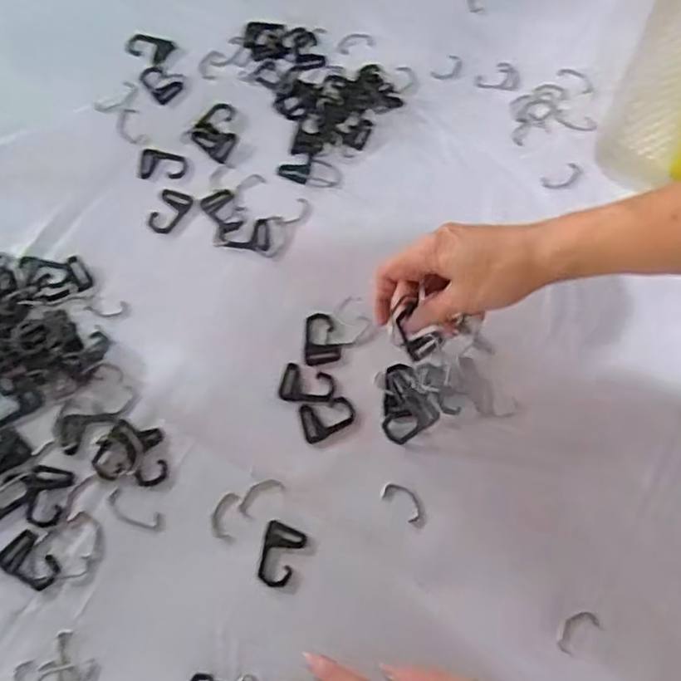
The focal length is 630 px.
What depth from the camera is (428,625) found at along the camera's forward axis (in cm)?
43.2

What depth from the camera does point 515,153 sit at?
56.8 cm

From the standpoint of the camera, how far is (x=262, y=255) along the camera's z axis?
52.2cm

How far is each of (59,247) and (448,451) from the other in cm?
35.4

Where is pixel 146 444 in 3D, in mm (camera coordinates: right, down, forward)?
(-144, 77, 465)

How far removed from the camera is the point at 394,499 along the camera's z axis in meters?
0.458

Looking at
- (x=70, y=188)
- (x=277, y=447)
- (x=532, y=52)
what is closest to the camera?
(x=277, y=447)

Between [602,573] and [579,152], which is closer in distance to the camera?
[602,573]

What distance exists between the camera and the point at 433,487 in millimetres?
461

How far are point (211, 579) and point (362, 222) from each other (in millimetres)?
305

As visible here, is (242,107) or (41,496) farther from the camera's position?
(242,107)

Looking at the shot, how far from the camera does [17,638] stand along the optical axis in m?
0.419

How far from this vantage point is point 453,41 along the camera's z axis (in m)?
0.609

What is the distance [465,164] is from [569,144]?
0.326 feet

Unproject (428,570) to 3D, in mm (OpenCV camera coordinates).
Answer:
(63, 163, 445)

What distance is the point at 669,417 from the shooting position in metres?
0.490

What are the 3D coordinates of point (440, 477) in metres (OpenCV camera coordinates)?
(0.074, 0.101, 0.464)

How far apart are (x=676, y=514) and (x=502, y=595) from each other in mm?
141

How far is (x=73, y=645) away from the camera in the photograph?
41.7cm

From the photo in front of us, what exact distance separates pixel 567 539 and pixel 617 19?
512 millimetres

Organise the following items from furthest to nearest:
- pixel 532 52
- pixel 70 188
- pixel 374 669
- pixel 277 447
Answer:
pixel 532 52
pixel 70 188
pixel 277 447
pixel 374 669

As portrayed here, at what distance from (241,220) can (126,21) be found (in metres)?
0.255

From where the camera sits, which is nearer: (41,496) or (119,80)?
(41,496)
